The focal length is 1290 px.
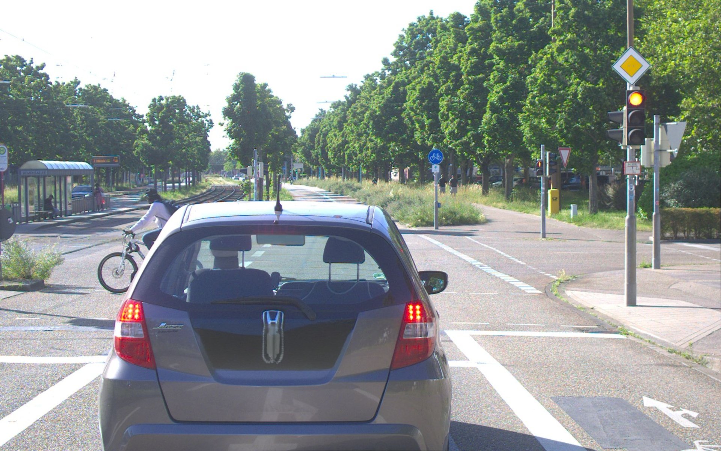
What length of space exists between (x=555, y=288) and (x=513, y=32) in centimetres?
4556

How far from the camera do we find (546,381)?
11.2 metres

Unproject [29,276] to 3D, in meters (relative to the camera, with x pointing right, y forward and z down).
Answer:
(-5.84, 22.82, 0.97)

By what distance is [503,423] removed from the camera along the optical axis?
9030 mm

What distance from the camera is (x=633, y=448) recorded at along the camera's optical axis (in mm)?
8181

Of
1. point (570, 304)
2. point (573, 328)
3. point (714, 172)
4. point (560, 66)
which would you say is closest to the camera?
point (573, 328)

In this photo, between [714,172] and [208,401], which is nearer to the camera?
[208,401]

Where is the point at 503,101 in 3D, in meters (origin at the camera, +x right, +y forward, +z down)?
(7.50, 66.24, -6.10)

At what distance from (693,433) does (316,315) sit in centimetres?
313

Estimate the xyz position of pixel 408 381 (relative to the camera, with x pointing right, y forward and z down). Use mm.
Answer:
(224, 5742, 711)

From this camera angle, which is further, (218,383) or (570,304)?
(570,304)

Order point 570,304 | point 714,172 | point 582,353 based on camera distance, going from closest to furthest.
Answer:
point 582,353 → point 570,304 → point 714,172

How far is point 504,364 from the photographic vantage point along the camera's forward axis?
12.4m

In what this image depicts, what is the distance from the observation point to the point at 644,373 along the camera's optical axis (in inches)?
476

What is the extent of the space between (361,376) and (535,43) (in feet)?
200

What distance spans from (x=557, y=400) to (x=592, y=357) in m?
3.11

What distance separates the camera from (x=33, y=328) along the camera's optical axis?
15209 mm

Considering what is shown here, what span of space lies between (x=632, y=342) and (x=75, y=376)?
6.65 meters

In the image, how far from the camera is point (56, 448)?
7968mm

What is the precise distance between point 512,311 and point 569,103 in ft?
113

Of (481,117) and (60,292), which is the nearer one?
(60,292)

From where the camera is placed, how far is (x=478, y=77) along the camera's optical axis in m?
75.4

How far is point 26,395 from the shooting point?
10023 millimetres
